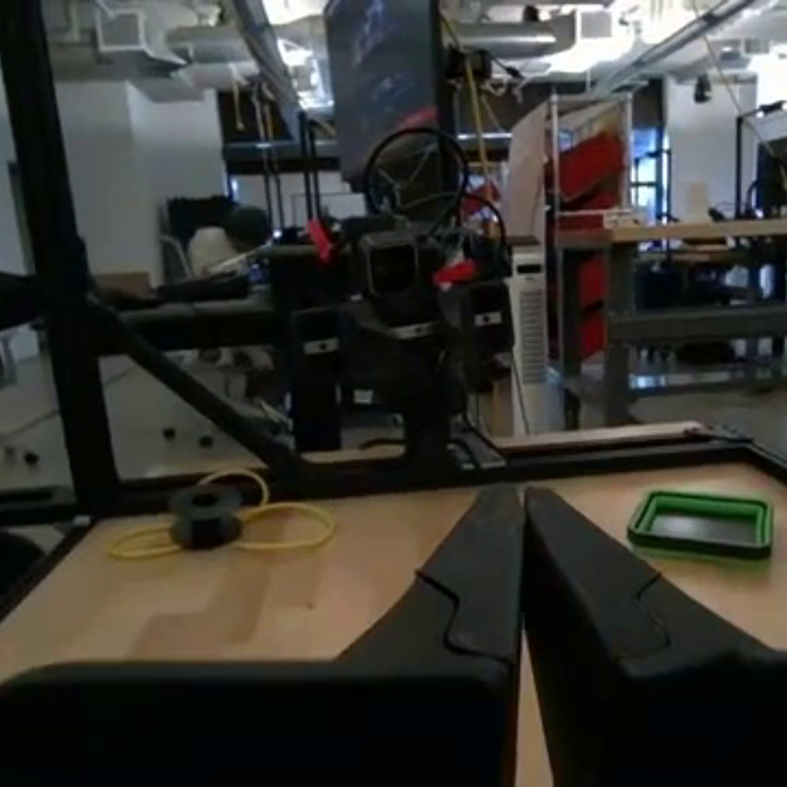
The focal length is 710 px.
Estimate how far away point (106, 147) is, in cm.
500.3
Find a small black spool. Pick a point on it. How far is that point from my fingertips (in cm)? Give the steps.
Where the fingertips would meet: pixel (512, 517), depth ~ 10.9 cm
Small black spool: pixel (206, 525), depth ~ 65.5 cm
Ahead = object depth - fingertip depth = 65.5 - 10.9 = 54.6 cm
Right of the fingertips ~ -23.0 cm
Down from the fingertips ~ 10.1 cm
Total distance = sqrt(ahead**2 + right**2 + down**2) = sqrt(54.6**2 + (-23.0)**2 + 10.1**2) = 60.1 cm
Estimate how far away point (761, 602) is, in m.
0.517
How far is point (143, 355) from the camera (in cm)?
74.4
